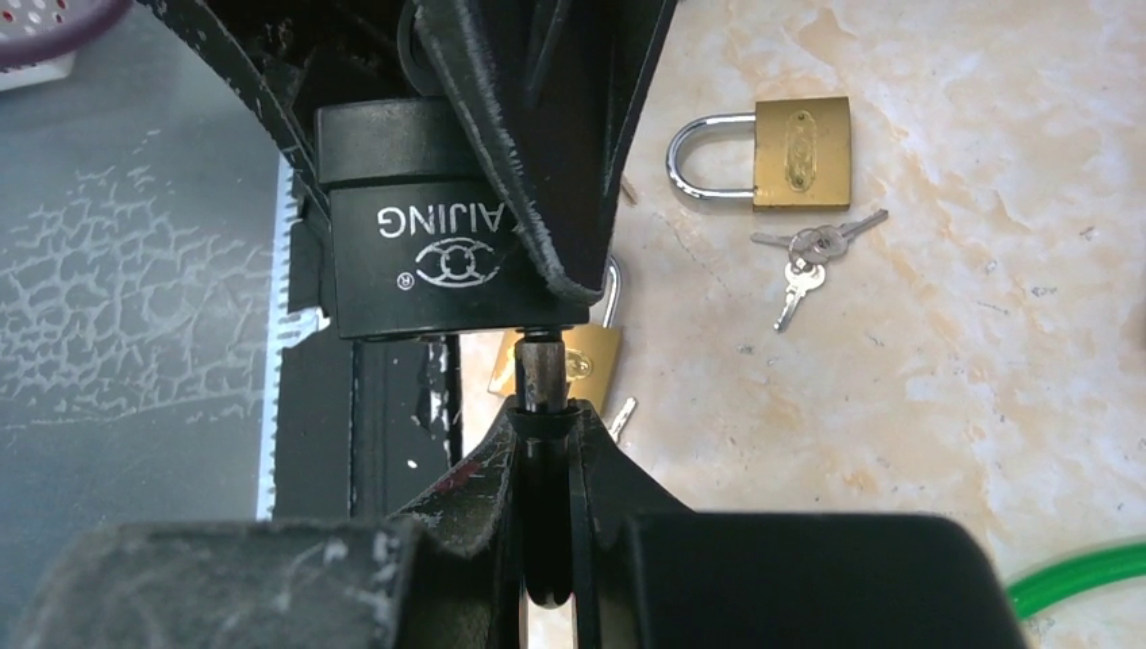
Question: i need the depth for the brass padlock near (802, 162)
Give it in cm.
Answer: 31.7

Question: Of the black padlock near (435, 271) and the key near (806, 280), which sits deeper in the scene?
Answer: key

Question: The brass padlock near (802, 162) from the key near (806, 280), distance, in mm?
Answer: 65

